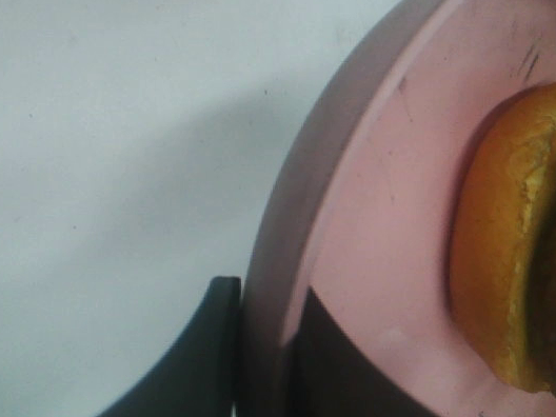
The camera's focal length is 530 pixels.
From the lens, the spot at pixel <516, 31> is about 14.9 centimetres away.
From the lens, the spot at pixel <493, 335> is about 15.4 centimetres away.
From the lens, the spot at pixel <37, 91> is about 25.3 centimetres away.
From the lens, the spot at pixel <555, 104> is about 15.2 centimetres away.
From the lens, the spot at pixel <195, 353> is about 8.4 centimetres away.
